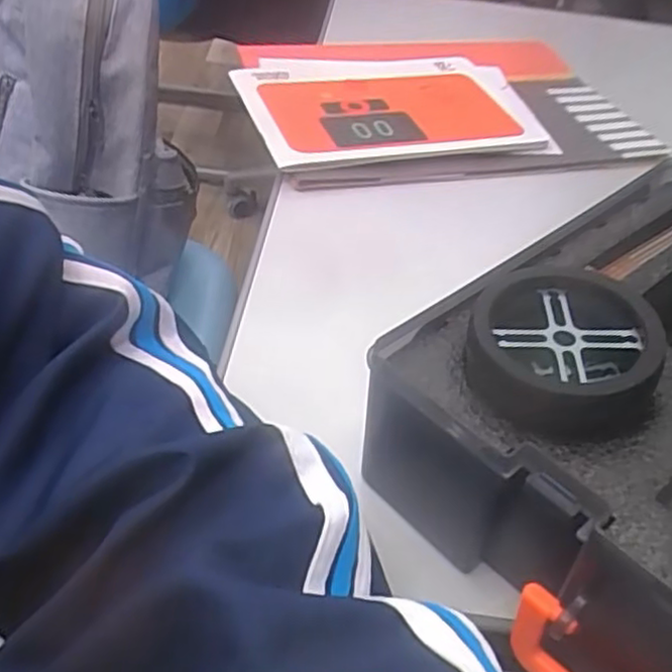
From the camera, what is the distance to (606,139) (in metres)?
0.54

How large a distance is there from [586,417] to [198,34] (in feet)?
3.89

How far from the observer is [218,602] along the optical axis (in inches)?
6.18

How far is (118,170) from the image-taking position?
24.05 inches

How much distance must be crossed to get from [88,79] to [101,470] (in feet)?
1.51

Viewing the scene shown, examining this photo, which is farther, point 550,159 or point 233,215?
point 233,215

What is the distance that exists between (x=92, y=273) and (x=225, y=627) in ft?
0.47

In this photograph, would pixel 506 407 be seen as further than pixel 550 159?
No

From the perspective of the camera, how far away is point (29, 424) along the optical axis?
0.705 feet

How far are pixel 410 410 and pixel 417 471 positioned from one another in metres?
0.03

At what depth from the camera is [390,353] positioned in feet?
0.85

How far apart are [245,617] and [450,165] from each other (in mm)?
394

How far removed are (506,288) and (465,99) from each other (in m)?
0.35

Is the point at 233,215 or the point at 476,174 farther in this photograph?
the point at 233,215

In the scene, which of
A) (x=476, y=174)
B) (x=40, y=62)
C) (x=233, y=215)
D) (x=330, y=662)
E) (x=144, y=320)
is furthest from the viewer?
(x=233, y=215)

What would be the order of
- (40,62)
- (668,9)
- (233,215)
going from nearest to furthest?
(40,62), (668,9), (233,215)

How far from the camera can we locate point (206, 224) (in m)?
1.43

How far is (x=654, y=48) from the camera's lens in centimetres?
80.1

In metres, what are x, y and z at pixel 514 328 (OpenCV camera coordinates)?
(0.064, -0.003, 0.253)

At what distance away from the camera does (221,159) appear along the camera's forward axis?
5.201 ft

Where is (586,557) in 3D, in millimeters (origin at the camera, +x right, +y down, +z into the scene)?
(74, 66, 208)

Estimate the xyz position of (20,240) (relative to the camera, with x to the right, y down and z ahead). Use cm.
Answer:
(-10.6, -3.2, 23.7)

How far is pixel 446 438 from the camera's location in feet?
0.78
